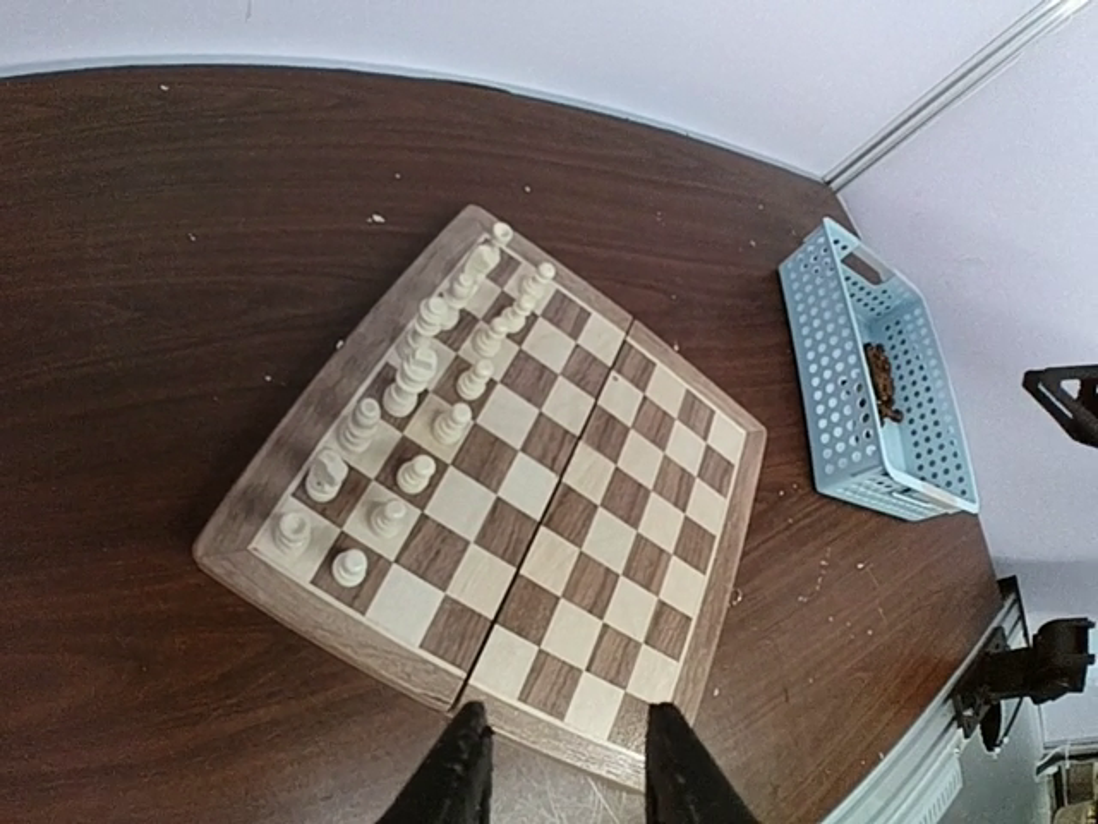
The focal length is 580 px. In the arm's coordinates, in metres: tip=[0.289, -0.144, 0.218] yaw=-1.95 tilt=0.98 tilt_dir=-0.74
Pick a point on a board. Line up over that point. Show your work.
Board: pixel (551, 584)
Spot straight below the gripper: (372, 698)
Gap right in the image ≈ 0.087 m
Gap up in the image ≈ 0.068 m
Image right, in the arm's axes = (cos(yaw), sin(yaw)) = (cos(-1.95), sin(-1.95)) = (-0.370, -0.929)
Image up, in the arm's axes = (-sin(yaw), cos(yaw)) = (0.929, -0.370)
Move = gap right · image right + gap up · image up = 0.087 · (-0.370, -0.929) + 0.068 · (0.929, -0.370) = (0.031, -0.106) m
Target = tip + move = (0.289, -0.144) + (0.031, -0.106) = (0.320, -0.250) m
Length of the move = √(0.031² + (-0.106)²) = 0.110 m
Lined up before moving (within 0.02 m)? 0.110 ≥ 0.02, so no
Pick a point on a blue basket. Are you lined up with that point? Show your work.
Blue basket: pixel (870, 459)
Spot straight below the gripper: (372, 698)
Gap right in the image ≈ 0.356 m
Gap up in the image ≈ 0.179 m
Image right, in the arm's axes = (cos(yaw), sin(yaw)) = (cos(-1.95), sin(-1.95)) = (-0.370, -0.929)
Image up, in the arm's axes = (-sin(yaw), cos(yaw)) = (0.929, -0.370)
Move = gap right · image right + gap up · image up = 0.356 · (-0.370, -0.929) + 0.179 · (0.929, -0.370) = (0.035, -0.397) m
Target = tip + move = (0.289, -0.144) + (0.035, -0.397) = (0.324, -0.541) m
Length of the move = √(0.035² + (-0.397)²) = 0.399 m
Lined up (within 0.02 m)? 0.399 ≥ 0.02, so no
